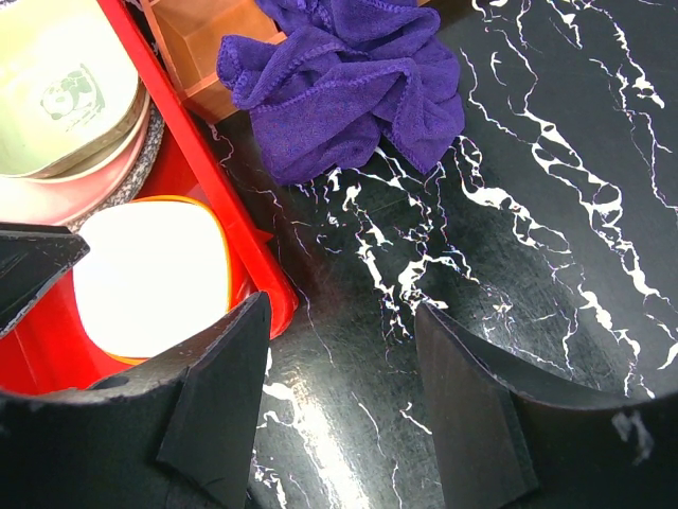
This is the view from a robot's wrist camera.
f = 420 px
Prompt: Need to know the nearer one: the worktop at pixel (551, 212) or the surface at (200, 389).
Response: The surface at (200, 389).

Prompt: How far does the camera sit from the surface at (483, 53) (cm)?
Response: 31.1 cm.

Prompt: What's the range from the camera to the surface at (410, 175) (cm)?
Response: 31.8 cm.

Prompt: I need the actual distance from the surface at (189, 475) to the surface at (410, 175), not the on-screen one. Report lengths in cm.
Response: 27.6 cm.

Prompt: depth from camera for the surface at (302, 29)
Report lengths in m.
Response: 0.276 m.

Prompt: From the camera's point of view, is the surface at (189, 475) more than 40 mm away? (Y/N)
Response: Y.

